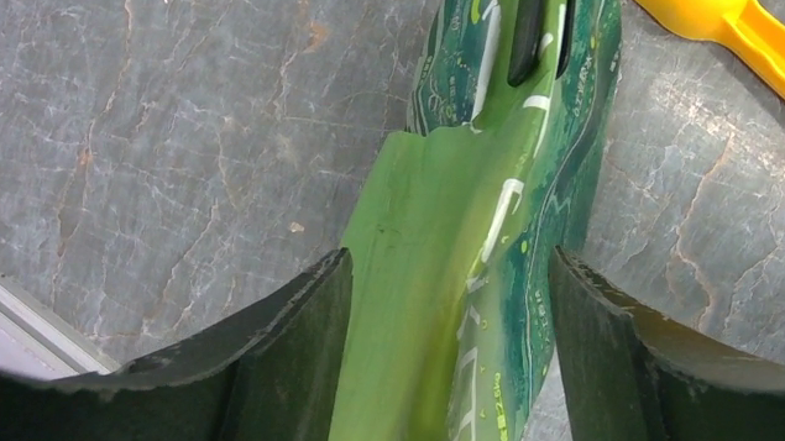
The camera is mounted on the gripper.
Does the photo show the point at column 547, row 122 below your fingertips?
no
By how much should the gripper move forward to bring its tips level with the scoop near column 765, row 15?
7.4in
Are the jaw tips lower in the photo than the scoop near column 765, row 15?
yes
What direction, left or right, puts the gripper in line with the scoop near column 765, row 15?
right
